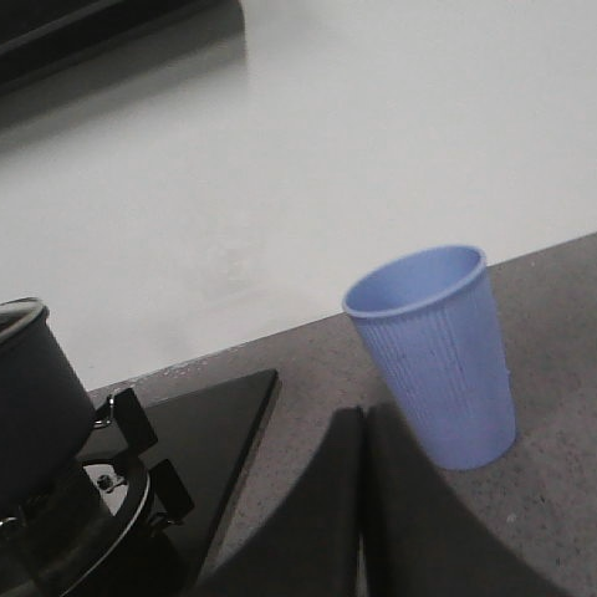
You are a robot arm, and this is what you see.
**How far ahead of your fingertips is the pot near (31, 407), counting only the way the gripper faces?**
Around 20.4 centimetres to go.

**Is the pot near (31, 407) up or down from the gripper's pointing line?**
You'd move down.

